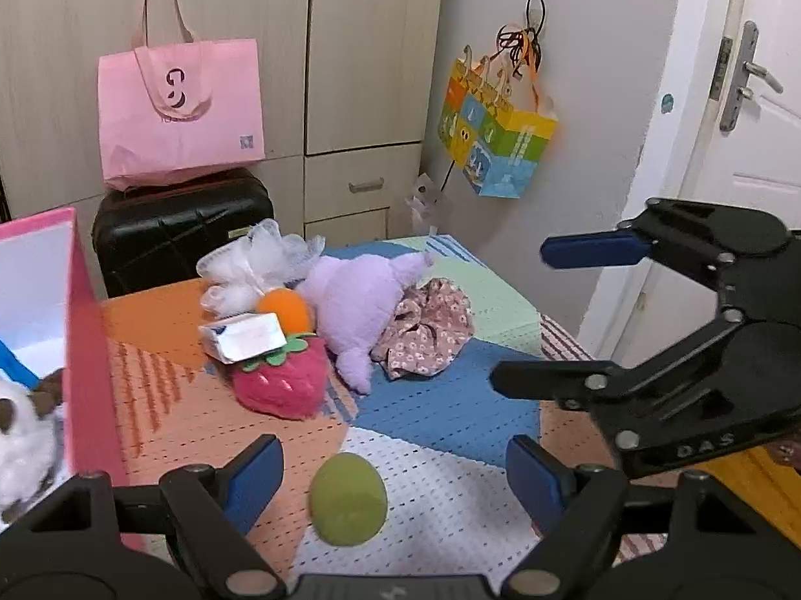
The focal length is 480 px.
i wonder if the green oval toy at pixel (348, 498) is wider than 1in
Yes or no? Yes
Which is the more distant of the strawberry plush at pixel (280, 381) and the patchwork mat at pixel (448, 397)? patchwork mat
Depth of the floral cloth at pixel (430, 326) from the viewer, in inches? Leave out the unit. 13.9
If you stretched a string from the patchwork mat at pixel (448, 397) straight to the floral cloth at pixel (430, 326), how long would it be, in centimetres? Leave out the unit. 5.4
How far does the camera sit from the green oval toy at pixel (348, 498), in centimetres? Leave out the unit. 24.1
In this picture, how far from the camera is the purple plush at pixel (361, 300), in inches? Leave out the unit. 13.1
